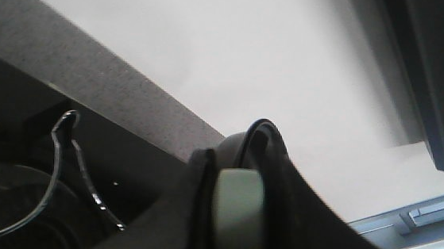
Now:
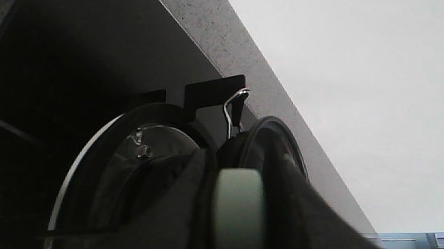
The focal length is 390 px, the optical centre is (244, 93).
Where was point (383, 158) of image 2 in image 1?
[307, 151]
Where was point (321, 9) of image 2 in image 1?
[180, 23]
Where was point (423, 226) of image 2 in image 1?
[376, 207]
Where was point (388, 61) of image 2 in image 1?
[264, 58]
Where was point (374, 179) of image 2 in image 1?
[310, 173]
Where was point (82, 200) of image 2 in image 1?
out of view
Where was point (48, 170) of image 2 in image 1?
out of view
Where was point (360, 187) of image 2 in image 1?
hidden
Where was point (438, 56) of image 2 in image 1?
[306, 43]
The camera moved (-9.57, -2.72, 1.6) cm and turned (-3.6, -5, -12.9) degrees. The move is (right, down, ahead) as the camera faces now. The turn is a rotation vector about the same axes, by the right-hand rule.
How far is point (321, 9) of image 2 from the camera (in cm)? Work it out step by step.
Match in image 1: (180, 23)
Lens distortion: small
Corrected for the turn = (180, 23) rotated by (3.6, 5, 12.9) degrees = (234, -11)
Shift in x = 234 - 321 = -87 px
Pixels from centre = 234 - 244 = -10 px
Depth = (focal length * move right - pixels from centre * move ahead) / shift = (390 * (-9.57) - (-10) * 1.6) / (-87) = (-3732.3 - (-16)) / (-87) = -3716.3 / (-87) = 42.7 cm
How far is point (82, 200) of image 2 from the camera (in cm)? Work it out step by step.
Match in image 1: out of view, so can't triangulate
Depth ≈ 19.5 cm
